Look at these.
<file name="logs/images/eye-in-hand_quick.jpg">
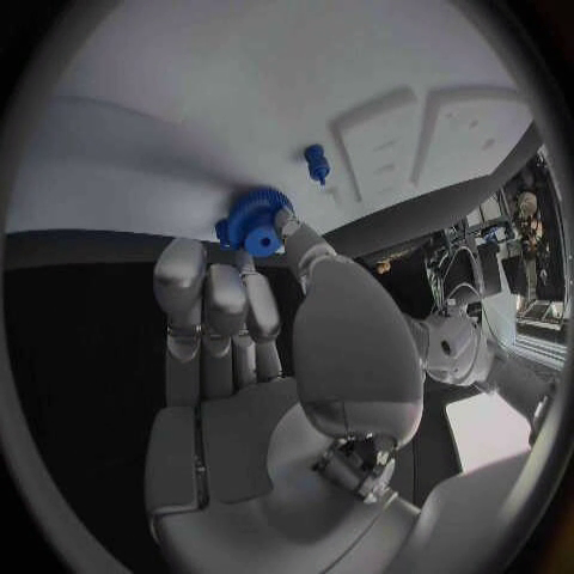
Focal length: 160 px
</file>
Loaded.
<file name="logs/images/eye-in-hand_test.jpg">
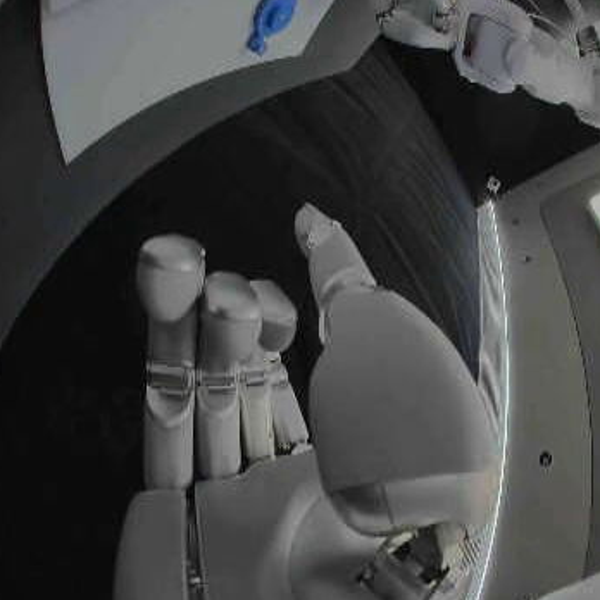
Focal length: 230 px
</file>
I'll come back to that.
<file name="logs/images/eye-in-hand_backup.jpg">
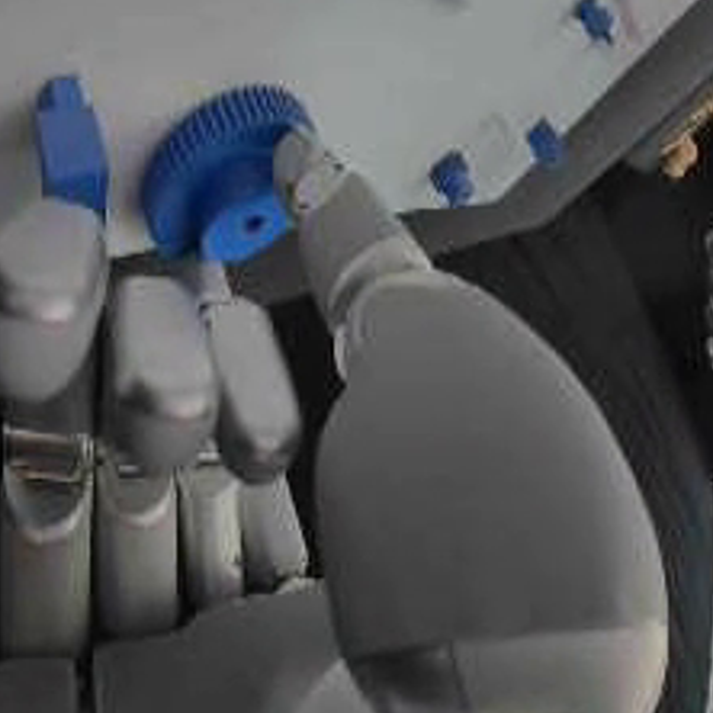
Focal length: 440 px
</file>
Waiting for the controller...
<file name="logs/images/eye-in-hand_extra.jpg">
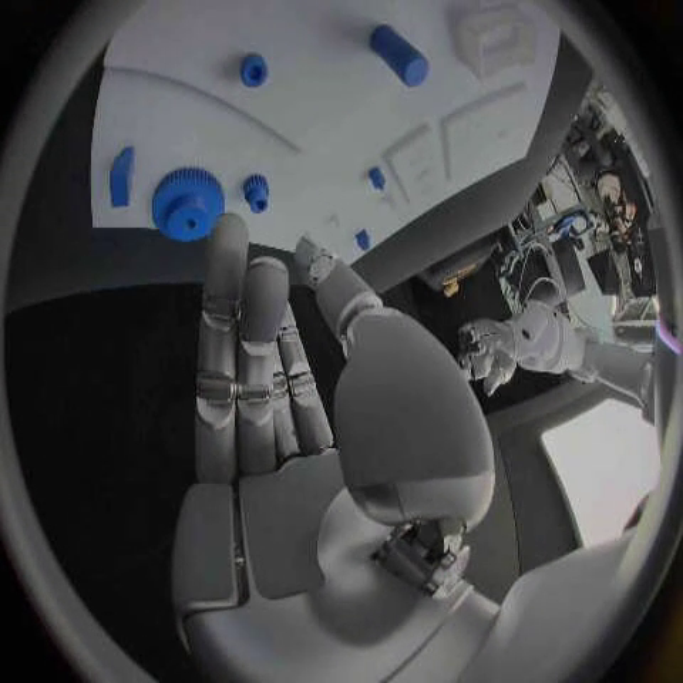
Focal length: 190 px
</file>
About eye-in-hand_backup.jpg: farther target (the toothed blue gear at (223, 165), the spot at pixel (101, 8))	the toothed blue gear at (223, 165)
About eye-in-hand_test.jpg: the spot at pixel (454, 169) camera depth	2112 mm
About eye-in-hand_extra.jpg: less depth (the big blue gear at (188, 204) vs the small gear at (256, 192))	the big blue gear
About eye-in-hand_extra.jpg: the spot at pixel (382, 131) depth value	125 mm
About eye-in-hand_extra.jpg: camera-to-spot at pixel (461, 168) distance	184 mm
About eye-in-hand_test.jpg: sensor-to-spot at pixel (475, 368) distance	1320 mm
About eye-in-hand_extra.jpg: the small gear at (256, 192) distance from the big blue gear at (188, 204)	52 mm
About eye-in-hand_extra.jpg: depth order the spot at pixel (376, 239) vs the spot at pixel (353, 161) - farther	the spot at pixel (376, 239)
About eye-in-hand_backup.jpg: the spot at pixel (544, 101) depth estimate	240 mm
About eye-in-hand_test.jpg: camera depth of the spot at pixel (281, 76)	366 mm
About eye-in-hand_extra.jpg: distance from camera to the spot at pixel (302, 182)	155 mm
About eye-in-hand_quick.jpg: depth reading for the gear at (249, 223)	126 mm
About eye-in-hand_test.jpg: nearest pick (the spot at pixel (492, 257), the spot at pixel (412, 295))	the spot at pixel (412, 295)
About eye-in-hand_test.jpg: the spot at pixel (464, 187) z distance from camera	2230 mm
